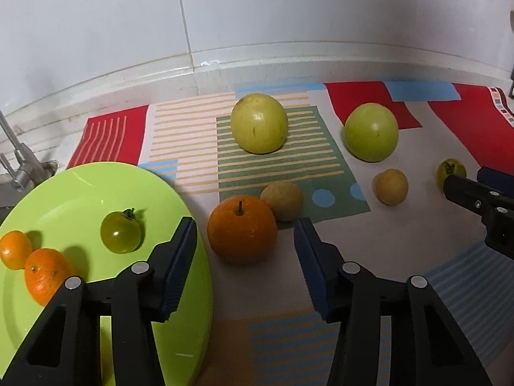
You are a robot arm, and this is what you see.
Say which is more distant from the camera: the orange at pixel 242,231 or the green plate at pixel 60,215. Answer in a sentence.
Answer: Of the orange at pixel 242,231 and the green plate at pixel 60,215, the more remote from the camera is the green plate.
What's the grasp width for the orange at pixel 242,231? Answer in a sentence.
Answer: Measured across, the orange at pixel 242,231 comes to 3.8 cm.
